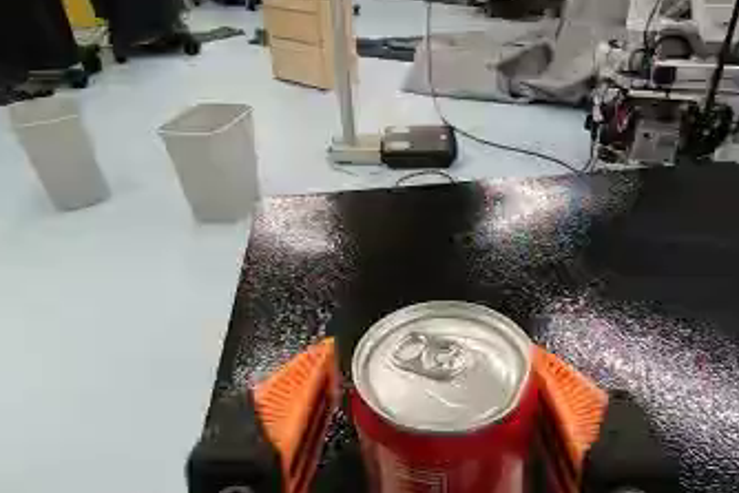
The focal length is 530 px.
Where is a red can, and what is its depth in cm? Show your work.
Position in the image: (441, 370)
Opposite edges: (363, 456), (525, 456)
Size in pixels = 525 − 363 = 162 px
Physical size ≈ 4.8 cm
Depth = focal length × physical size / size in pixels = 530 × 4.8 / 162 = 15.7 cm
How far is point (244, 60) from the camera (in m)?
4.21
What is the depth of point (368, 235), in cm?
41.8
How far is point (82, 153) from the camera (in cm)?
204.6
